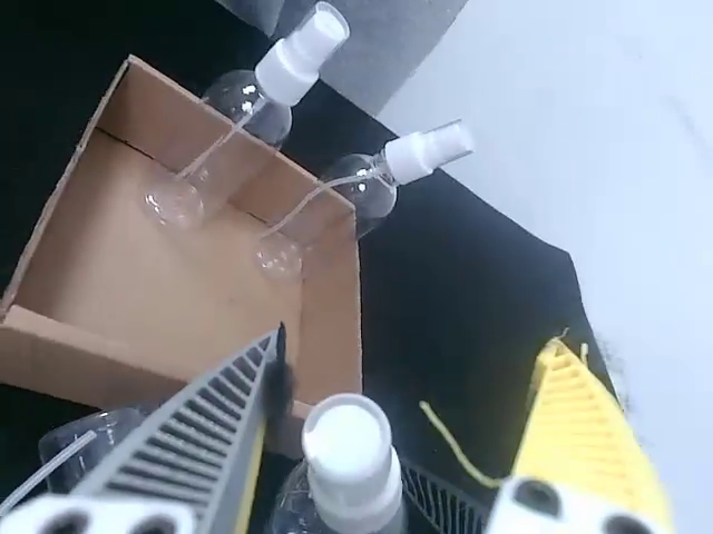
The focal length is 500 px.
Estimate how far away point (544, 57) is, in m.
0.72
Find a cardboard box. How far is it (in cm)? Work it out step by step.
Position in the image: (125, 305)
Edges: (44, 206), (360, 374)
Size in pixels = √((360 − 44)² + (374 − 206)²) = 358 px
True size ≈ 16.5 cm
Depth = focal length × true size ÷ size in pixels = 500 × 16.5 ÷ 358 = 23.0 cm
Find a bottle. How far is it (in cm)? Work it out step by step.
Position in the image: (256, 99)
Edges: (208, 90), (286, 138)
Size in pixels = √((286 − 208)² + (138 − 90)²) = 92 px
True size ≈ 4.5 cm
Depth = focal length × true size ÷ size in pixels = 500 × 4.5 ÷ 92 = 24.5 cm
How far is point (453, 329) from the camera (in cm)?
44.4
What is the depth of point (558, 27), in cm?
71.1
